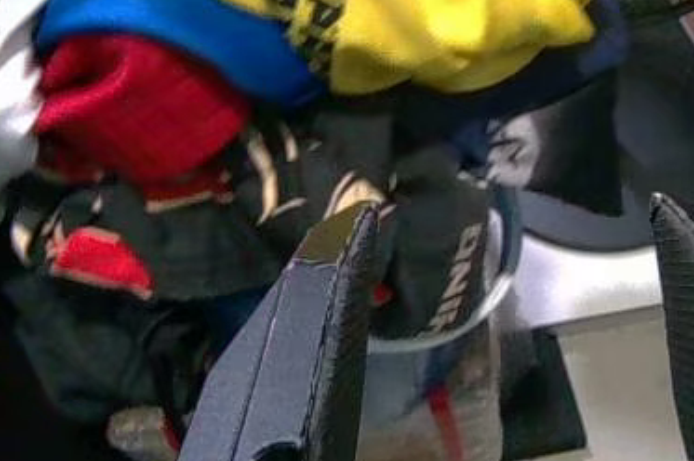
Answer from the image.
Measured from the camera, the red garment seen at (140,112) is 27 cm away.
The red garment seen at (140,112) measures 7 cm across.
